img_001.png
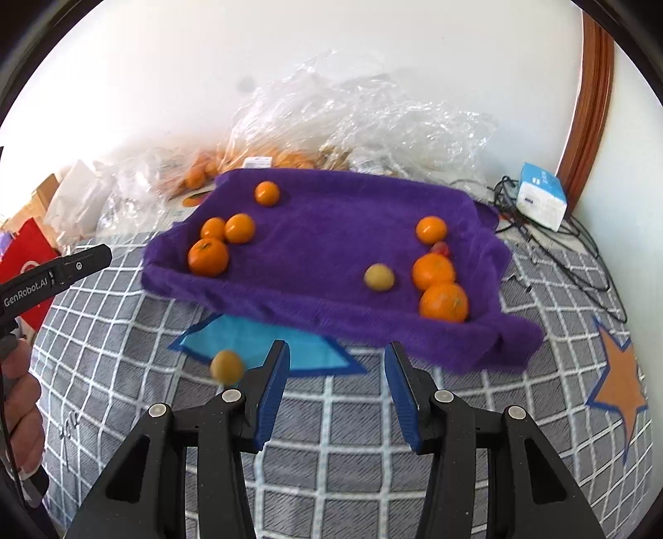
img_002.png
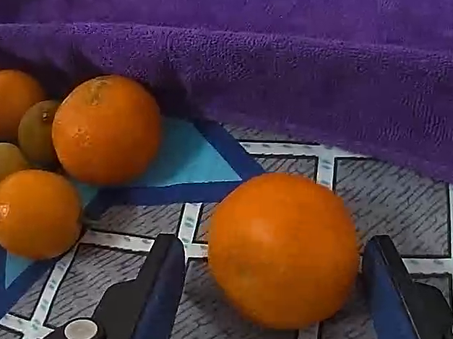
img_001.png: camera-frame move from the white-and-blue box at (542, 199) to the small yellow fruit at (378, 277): 28.7 cm to the left, 12.7 cm down and 7.0 cm back
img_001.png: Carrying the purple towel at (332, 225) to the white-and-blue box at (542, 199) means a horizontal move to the right in the frame.
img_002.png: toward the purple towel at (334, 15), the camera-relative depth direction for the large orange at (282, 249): farther
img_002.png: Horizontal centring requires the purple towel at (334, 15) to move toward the left.
